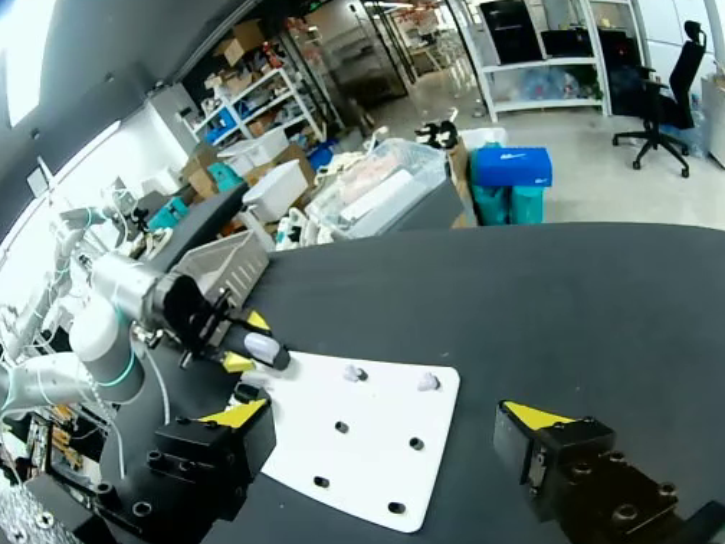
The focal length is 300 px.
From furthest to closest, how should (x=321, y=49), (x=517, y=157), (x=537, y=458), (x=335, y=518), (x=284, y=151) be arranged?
(x=321, y=49) → (x=284, y=151) → (x=517, y=157) → (x=335, y=518) → (x=537, y=458)

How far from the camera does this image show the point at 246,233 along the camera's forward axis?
59.8 cm

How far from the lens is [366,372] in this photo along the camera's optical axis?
0.31 meters

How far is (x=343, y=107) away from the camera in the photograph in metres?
3.52

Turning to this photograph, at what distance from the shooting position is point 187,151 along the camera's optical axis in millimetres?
4175

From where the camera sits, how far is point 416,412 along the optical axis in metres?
0.25

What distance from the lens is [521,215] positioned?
1.16 meters

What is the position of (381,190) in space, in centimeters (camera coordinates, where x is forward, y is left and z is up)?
(85.6, -5.4, 23.6)

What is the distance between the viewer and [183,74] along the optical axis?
361.0 centimetres

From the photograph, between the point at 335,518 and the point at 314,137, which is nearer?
the point at 335,518

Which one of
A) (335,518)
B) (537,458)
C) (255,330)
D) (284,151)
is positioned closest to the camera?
(537,458)

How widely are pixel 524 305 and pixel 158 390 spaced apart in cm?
67.6

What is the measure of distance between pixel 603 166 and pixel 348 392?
213.8cm

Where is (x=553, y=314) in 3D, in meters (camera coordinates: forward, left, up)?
(0.260, -0.191, -0.040)

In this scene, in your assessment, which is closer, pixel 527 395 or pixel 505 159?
pixel 527 395

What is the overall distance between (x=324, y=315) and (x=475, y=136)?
1.39 meters

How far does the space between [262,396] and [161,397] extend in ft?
1.14

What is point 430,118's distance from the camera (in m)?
3.27

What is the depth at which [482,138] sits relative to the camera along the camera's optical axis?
1363mm

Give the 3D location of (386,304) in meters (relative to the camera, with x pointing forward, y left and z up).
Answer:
(0.380, -0.030, -0.041)

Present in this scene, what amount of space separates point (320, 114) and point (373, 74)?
2.16 m

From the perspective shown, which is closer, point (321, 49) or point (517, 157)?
point (517, 157)

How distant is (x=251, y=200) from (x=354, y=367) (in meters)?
1.64
